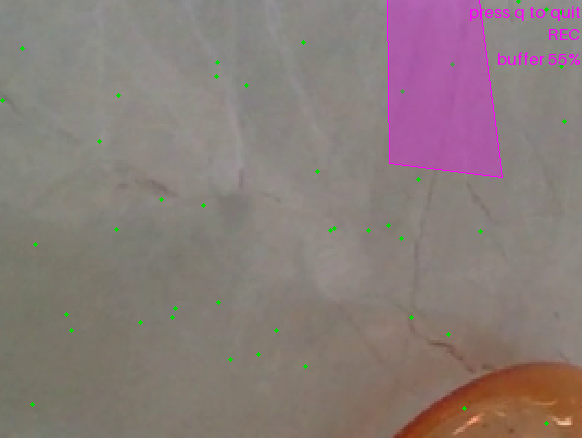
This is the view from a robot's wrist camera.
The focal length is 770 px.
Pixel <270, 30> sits 0.11 metres from the camera.
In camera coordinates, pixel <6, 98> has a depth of 0.09 metres.
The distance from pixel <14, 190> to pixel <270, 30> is 0.04 metres.
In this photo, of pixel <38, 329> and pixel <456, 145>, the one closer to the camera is pixel <38, 329>.
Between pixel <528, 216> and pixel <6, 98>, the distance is 0.10 metres.
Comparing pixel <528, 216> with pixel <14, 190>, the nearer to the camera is pixel <14, 190>.
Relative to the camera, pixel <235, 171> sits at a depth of 0.11 metres.
